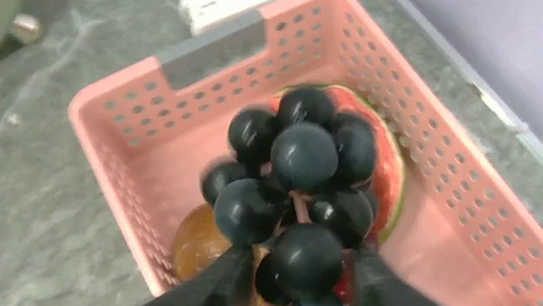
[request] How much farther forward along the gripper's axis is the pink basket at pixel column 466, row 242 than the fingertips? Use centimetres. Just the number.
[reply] 11.7
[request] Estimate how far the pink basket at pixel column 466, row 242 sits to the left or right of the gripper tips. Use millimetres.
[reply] right 110
